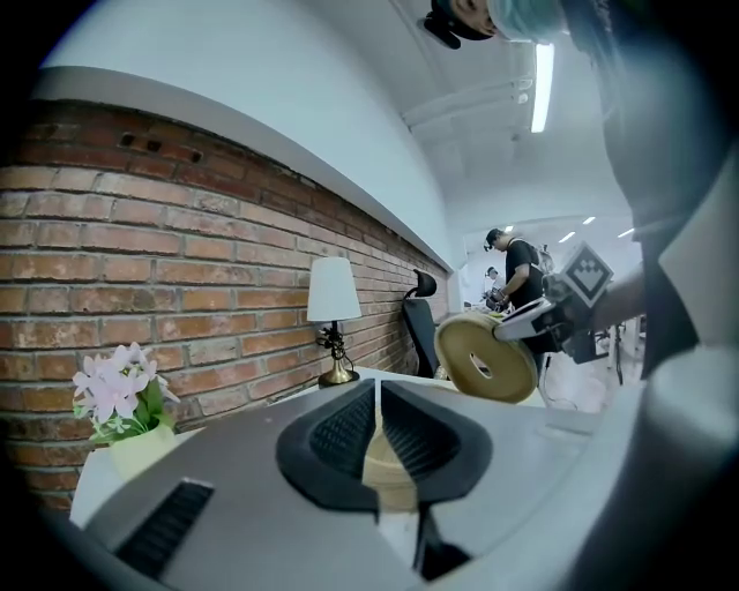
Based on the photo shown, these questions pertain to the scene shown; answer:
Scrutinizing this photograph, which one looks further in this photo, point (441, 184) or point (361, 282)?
point (441, 184)

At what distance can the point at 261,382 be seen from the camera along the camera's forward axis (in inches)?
15.32

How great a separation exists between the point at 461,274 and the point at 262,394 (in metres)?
3.126

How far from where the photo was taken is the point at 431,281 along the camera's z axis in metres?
1.139

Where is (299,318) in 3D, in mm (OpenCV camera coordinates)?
(-226, 72, 516)

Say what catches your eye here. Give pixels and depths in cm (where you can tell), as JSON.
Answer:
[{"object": "box", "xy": [392, 471]}, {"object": "lid", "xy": [484, 357], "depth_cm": 26.8}]

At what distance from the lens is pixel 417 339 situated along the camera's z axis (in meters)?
0.920

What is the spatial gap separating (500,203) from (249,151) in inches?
127.09

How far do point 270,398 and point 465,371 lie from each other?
0.494 meters

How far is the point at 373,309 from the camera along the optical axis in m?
0.864

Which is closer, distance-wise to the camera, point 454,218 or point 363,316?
point 363,316

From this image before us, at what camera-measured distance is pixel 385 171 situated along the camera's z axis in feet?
2.652

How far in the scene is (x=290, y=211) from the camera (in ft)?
1.659

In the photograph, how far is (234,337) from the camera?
0.352 metres

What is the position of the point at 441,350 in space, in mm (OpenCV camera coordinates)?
(141, 113, 333)

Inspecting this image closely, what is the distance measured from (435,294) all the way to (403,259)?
0.983m

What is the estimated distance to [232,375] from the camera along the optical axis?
1.090ft

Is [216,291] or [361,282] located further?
[361,282]
